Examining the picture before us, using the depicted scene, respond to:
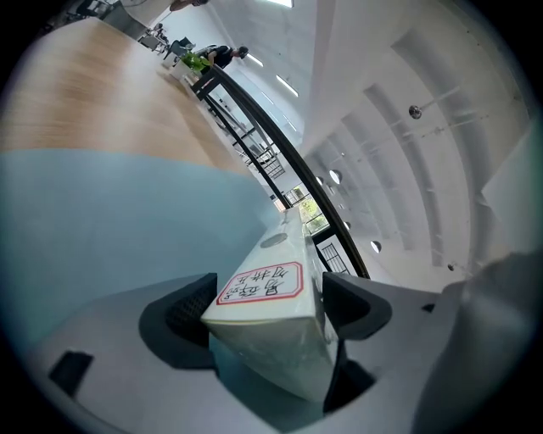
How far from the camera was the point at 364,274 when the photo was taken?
0.766 m

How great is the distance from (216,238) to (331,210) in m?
0.693

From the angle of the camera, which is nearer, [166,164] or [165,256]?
[165,256]

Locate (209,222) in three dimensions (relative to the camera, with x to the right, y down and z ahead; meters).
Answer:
(-0.094, 0.011, 0.184)

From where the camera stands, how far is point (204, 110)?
1.859 ft

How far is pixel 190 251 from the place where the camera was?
128mm

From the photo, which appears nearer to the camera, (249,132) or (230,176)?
(230,176)

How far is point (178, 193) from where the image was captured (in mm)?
156

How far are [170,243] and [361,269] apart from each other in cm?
105.6

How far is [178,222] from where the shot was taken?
0.134 meters

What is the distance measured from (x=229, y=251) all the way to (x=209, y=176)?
173mm

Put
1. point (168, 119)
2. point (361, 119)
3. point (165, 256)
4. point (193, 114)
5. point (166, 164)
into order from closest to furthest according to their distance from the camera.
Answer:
point (165, 256) → point (166, 164) → point (168, 119) → point (193, 114) → point (361, 119)

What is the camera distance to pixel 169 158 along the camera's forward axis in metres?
0.168

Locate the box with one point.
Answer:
(263, 314)

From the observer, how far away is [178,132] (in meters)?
0.229

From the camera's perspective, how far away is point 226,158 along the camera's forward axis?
42.1 cm

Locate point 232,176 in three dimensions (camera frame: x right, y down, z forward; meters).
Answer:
(-0.120, -0.121, 0.382)

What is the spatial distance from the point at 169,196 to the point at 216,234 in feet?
0.278
